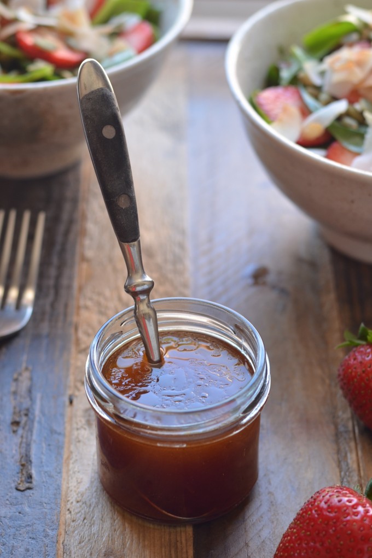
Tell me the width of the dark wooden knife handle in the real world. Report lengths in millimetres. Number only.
12

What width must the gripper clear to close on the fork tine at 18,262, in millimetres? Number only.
4

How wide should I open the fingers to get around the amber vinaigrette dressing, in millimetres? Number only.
57

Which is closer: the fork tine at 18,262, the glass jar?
glass jar

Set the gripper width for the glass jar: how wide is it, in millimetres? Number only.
79

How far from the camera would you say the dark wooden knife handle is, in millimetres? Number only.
372

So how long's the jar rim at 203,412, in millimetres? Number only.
64

